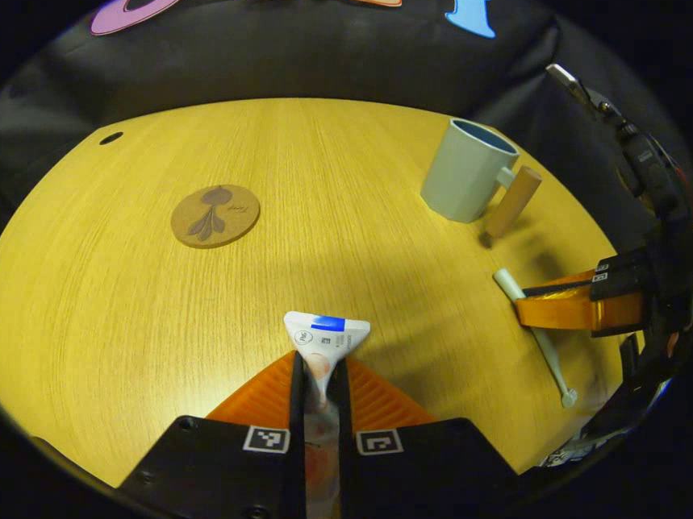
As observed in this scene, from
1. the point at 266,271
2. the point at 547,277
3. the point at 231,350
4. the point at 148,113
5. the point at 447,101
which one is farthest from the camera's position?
the point at 447,101

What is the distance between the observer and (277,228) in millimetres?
212

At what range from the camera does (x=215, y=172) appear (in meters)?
0.249

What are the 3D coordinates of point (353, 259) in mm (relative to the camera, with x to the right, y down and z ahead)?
(6, 0, 208)

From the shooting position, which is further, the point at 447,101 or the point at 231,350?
the point at 447,101

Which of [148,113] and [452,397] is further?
[148,113]

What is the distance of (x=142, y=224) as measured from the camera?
0.186m

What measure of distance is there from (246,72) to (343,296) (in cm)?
54.8

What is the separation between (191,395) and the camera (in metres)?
0.117

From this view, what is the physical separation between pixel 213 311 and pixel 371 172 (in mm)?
237

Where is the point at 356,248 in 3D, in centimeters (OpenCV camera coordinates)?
(0.8, -1.0, 21.6)

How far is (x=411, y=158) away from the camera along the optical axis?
329mm

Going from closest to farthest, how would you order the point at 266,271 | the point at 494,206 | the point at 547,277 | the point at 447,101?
the point at 266,271, the point at 547,277, the point at 494,206, the point at 447,101

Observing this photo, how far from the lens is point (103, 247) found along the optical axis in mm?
161

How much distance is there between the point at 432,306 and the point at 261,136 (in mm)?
330

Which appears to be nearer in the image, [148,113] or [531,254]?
[531,254]

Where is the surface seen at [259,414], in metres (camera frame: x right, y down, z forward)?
(-0.032, 0.069, 0.080)

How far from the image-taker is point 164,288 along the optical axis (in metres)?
0.156

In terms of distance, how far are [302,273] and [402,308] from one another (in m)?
0.080

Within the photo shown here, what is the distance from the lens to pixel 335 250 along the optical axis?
0.689ft

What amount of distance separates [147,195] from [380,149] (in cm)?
30.6

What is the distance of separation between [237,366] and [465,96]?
2.574 ft

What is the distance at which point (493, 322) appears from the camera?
0.622ft
